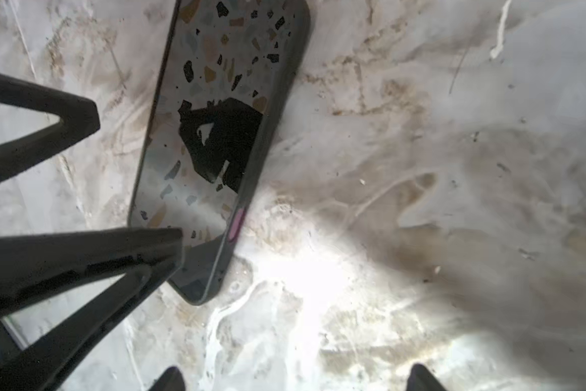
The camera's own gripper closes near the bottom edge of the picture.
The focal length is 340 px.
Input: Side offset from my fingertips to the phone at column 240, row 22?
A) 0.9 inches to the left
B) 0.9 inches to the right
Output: A)
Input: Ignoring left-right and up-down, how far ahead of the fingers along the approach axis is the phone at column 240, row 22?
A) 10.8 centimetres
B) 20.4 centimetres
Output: A)
